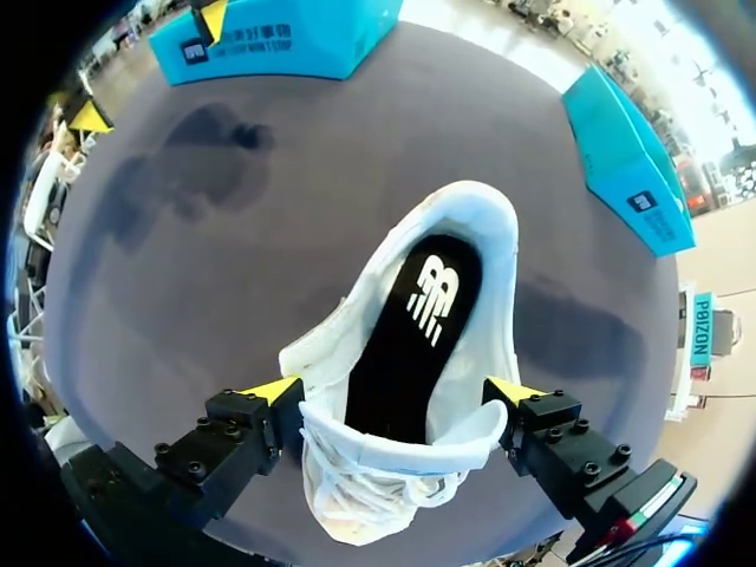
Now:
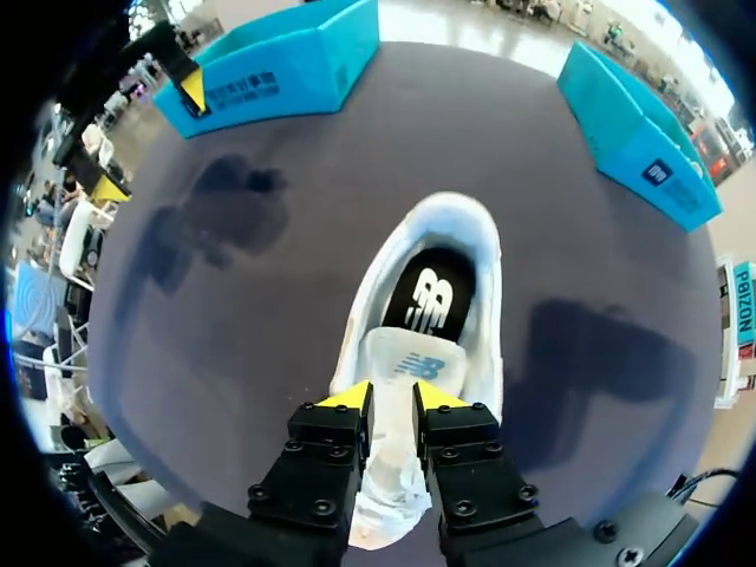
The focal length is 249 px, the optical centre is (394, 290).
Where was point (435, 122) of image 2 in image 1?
[442, 110]
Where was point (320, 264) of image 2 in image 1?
[307, 236]
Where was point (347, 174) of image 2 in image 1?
[347, 145]
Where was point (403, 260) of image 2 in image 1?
[412, 243]
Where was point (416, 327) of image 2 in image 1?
[419, 314]
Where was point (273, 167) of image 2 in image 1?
[266, 125]
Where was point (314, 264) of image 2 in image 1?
[300, 236]
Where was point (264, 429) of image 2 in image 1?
hidden
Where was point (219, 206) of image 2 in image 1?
[198, 159]
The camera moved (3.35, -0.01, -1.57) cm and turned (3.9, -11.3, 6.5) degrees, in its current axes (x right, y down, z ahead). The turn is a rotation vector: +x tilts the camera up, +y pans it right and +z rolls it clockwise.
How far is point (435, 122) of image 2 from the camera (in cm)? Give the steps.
In image 1: (442, 110)
Lens distortion: too large to triangulate
Depth: about 27.4 cm
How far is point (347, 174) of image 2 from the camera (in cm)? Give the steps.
In image 1: (347, 145)
Lens distortion: too large to triangulate
Depth: about 25.7 cm
